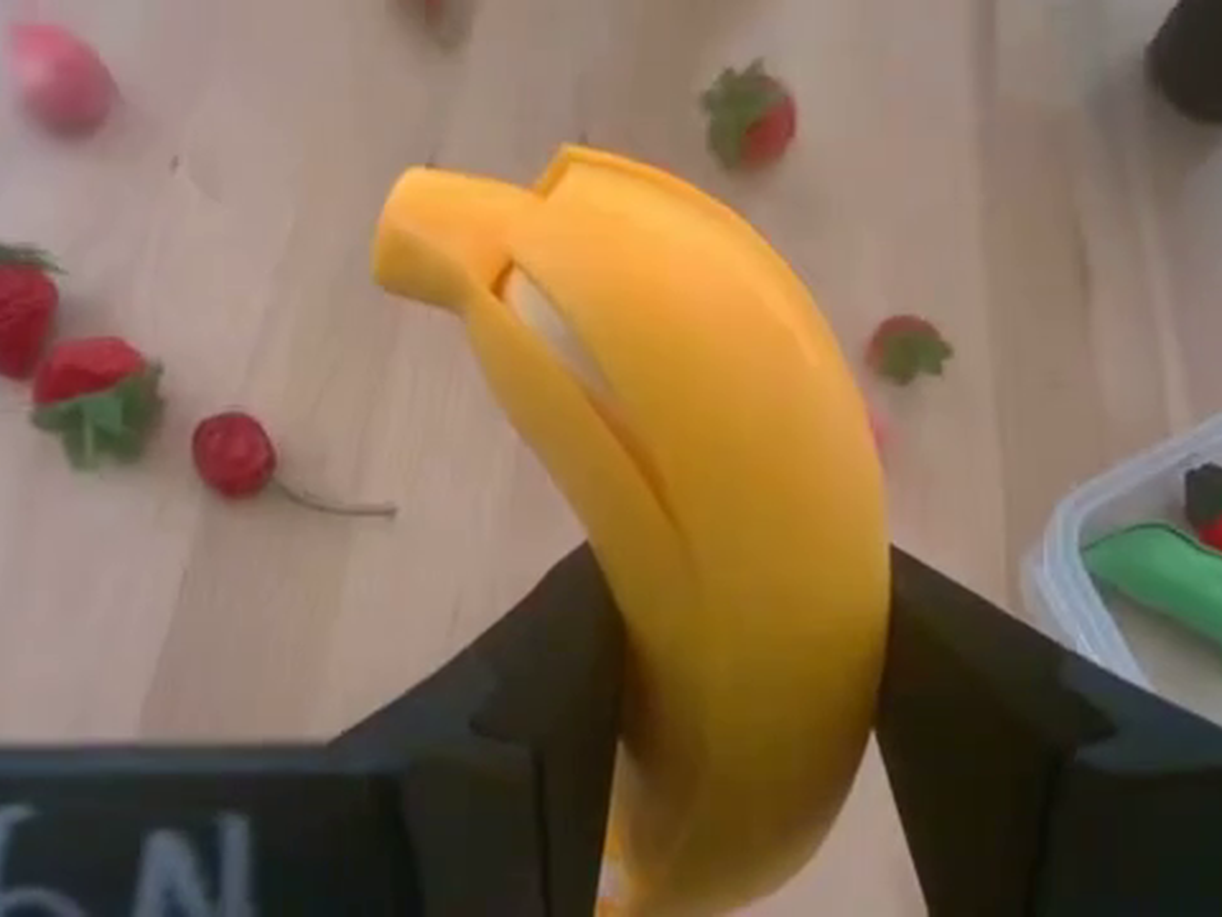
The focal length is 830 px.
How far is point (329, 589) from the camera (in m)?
0.26
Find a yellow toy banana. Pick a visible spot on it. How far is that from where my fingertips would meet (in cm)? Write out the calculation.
Where the fingertips would meet: at (745, 598), depth: about 10.9 cm
Yellow toy banana: at (660, 360), depth: about 7.2 cm
Ahead = object depth - fingertip depth = 7.2 - 10.9 = -3.7 cm
Right of the fingertips: about -1.1 cm
Down from the fingertips: about -2.7 cm
Straight-line distance = sqrt(ahead^2 + right^2 + down^2) = sqrt((-3.7)^2 + (-1.1)^2 + (-2.7)^2) = 4.7 cm
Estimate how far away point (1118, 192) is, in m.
0.40
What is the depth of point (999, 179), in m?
0.39
